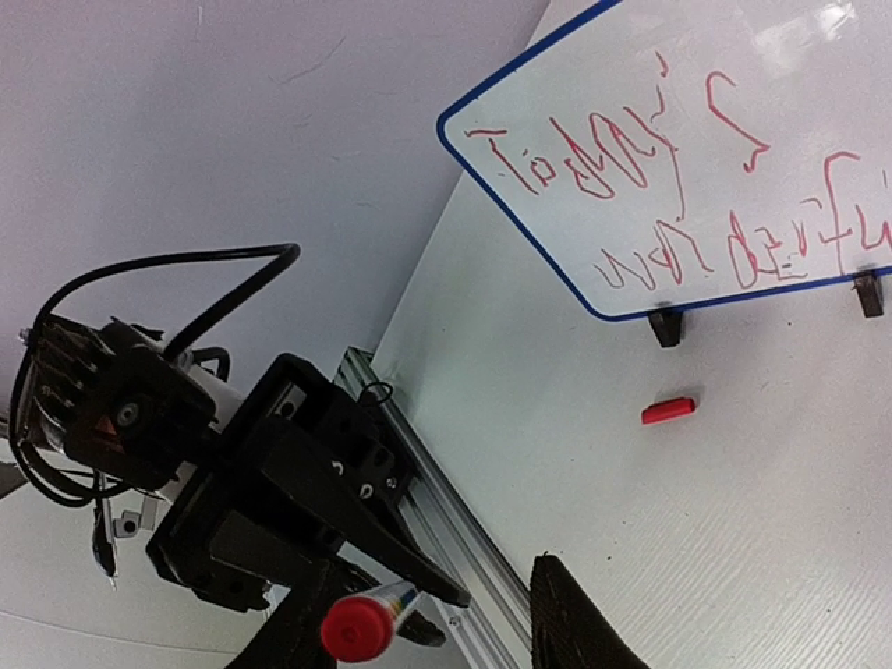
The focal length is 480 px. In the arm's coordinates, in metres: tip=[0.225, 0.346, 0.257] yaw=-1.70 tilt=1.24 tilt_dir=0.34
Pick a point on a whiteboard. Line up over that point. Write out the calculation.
Whiteboard: at (669, 152)
Going straight down, the gripper lands at: (771, 547)
Offset right in the picture ~ 0.048 m, after correcting for the viewing angle (in raw pixels, the point is left of the landing spot)
Offset up in the picture ~ 0.202 m
Picture right, in the arm's axes = (cos(yaw), sin(yaw)) = (cos(-1.70), sin(-1.70)) = (-0.129, -0.992)
Picture up, in the arm's axes = (-sin(yaw), cos(yaw)) = (0.992, -0.129)
Move = offset right * picture right + offset up * picture up = 0.048 * (-0.129, -0.992) + 0.202 * (0.992, -0.129) = (0.194, -0.074) m
Goal = tip + move = (0.225, 0.346) + (0.194, -0.074) = (0.419, 0.272) m
Length of the move = sqrt(0.194**2 + (-0.074)**2) = 0.208 m
Lined up before moving (within 0.02 m)? 0.208 >= 0.02, so no
